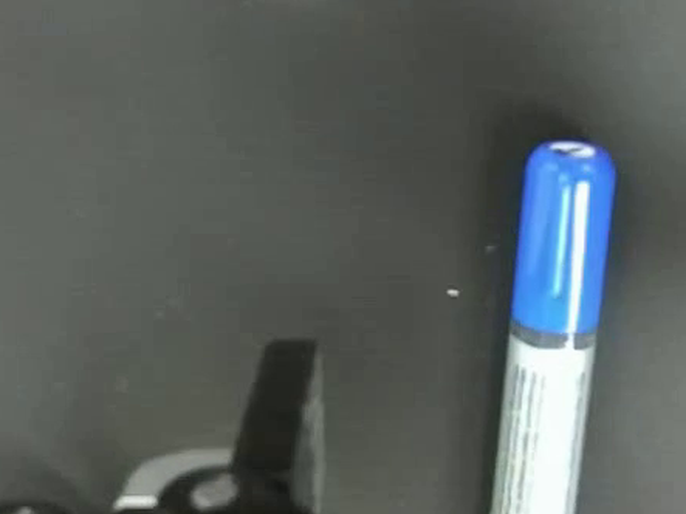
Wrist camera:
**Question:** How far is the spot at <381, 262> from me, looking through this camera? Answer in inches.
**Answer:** That's 9.7 inches.

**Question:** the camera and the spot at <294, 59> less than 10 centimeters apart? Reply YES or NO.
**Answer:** NO.

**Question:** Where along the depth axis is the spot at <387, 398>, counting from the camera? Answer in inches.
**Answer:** Close to 10.2 inches.

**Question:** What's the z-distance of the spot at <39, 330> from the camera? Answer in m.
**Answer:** Approximately 0.266 meters.

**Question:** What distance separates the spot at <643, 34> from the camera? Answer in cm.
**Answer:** The camera is 22.0 centimeters from the spot at <643, 34>.

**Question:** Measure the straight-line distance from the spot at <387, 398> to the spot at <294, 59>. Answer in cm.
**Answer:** It comes to 8.0 centimeters.

